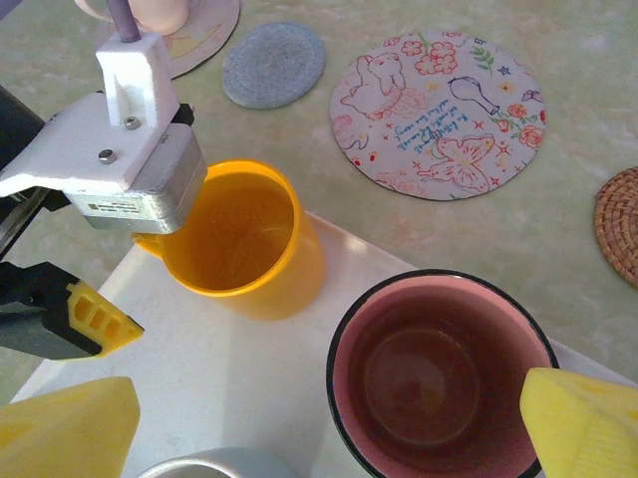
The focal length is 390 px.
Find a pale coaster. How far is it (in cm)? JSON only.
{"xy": [437, 115], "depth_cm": 33.0}
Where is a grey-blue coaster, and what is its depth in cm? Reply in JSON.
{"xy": [275, 65], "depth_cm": 37.9}
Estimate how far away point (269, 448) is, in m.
0.256
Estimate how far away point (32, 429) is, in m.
0.067
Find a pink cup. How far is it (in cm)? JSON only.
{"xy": [435, 349], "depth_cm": 25.4}
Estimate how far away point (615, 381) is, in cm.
23.0
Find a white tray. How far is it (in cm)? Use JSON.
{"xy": [222, 378], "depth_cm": 27.7}
